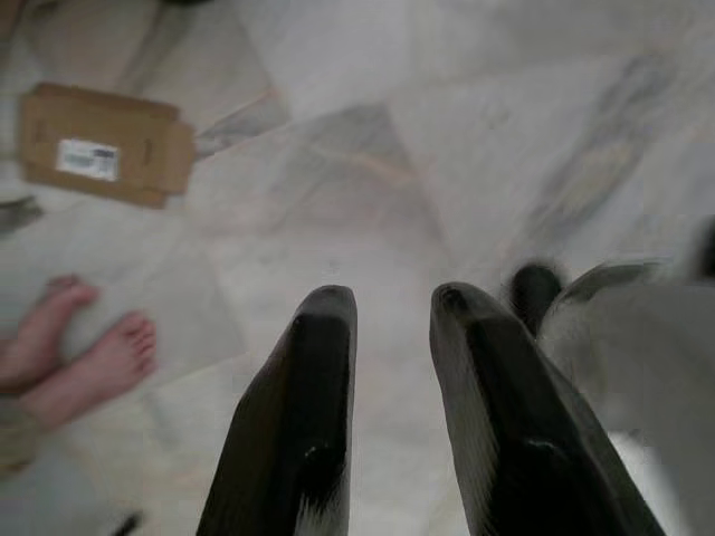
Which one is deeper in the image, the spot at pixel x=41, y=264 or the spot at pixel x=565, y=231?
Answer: The spot at pixel x=41, y=264.
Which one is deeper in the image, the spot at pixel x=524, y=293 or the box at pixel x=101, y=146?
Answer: The box at pixel x=101, y=146.
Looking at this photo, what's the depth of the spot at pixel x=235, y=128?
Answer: ~654 mm.
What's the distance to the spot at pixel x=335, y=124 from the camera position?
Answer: ~622 mm.
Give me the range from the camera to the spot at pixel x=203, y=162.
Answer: ~667 mm.
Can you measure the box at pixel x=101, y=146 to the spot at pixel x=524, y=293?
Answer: ~676 mm.
